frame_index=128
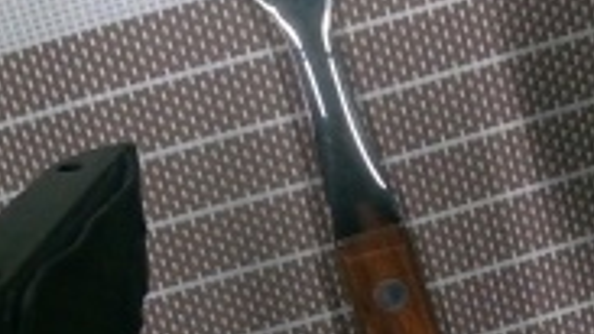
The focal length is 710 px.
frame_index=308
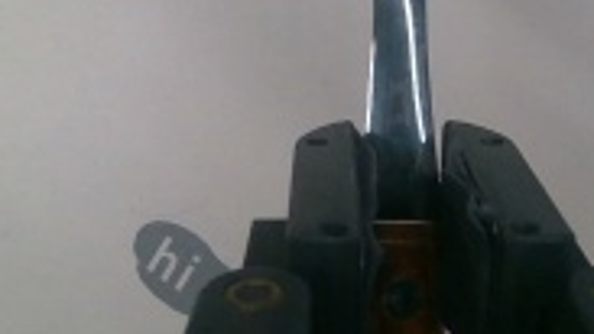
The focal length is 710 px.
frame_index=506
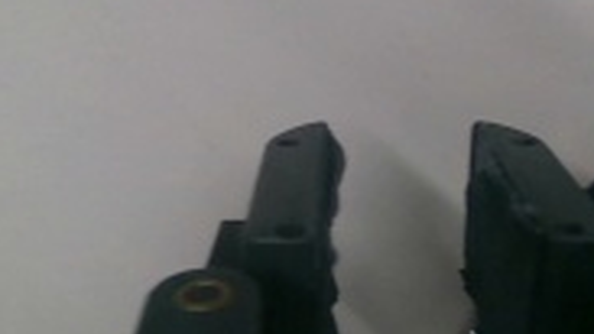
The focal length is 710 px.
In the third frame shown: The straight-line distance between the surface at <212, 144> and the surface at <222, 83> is 0.5 inches.
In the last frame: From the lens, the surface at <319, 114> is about 5.1 inches away.
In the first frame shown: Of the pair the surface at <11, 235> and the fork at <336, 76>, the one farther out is the fork at <336, 76>.
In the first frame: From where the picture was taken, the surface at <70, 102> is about 5.1 inches away.
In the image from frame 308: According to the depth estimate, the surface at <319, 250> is 2.9 inches from the camera.
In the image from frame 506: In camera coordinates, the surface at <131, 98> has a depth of 5.3 inches.
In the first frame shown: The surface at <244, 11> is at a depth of 5.0 inches.
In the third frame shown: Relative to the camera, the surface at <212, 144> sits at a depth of 5.1 inches.
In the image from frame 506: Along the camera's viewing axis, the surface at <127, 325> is 4.9 inches out.
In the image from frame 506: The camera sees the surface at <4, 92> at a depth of 5.5 inches.
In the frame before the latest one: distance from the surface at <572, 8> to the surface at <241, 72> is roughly 3.4 inches
